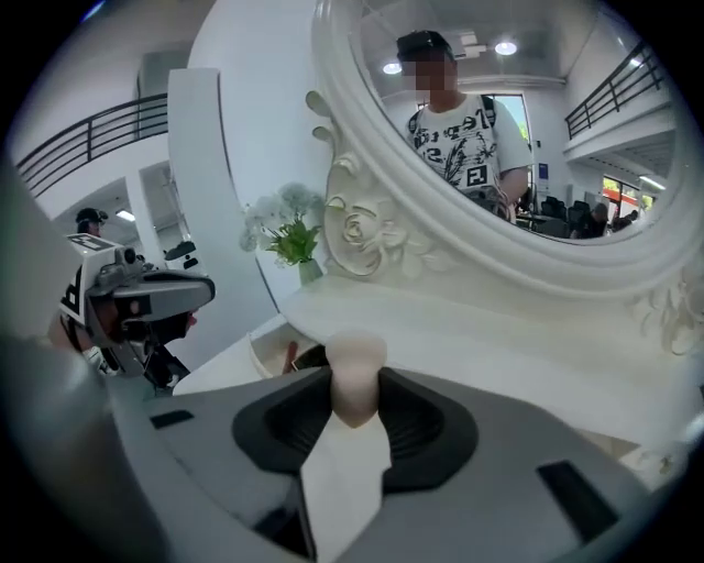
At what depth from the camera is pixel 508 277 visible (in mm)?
138

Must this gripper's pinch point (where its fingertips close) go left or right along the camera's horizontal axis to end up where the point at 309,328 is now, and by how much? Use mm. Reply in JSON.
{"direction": "left", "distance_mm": 50}

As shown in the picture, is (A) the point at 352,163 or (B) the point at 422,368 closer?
(B) the point at 422,368

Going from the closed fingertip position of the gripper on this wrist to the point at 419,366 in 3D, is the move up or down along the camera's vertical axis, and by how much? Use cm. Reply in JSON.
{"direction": "down", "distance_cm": 2.1}

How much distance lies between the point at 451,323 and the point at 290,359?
0.246m

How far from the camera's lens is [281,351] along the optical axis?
10.65 inches

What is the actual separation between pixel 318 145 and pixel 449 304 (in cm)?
36.8

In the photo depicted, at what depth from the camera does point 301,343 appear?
0.966 feet

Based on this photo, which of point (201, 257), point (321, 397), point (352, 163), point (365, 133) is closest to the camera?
point (321, 397)

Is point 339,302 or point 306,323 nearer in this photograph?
point 306,323

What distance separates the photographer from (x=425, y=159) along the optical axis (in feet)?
0.513

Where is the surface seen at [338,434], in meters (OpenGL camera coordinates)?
(-0.019, -0.181, -0.159)

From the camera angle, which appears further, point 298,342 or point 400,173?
point 298,342

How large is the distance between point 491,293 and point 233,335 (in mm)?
995

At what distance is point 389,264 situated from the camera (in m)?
0.241

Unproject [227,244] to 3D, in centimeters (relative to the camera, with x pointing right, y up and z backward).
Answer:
(-58.4, 18.5, -64.7)

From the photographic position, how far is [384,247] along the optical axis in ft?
0.767

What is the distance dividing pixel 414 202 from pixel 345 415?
206 mm

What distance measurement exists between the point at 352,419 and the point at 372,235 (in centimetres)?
20.6

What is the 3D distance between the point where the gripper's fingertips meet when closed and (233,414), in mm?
74

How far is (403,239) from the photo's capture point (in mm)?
211

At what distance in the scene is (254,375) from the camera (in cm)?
25.2

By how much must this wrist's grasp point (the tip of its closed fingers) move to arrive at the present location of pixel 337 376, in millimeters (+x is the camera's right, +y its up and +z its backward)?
(-4, -5, 9)

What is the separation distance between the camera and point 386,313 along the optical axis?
0.695ft

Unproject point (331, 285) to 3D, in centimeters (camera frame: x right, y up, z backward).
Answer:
(-4.1, -0.2, -30.6)

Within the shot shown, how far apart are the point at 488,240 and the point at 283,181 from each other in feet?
1.530

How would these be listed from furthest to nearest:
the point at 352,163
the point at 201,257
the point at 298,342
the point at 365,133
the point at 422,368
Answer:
the point at 201,257
the point at 298,342
the point at 352,163
the point at 365,133
the point at 422,368
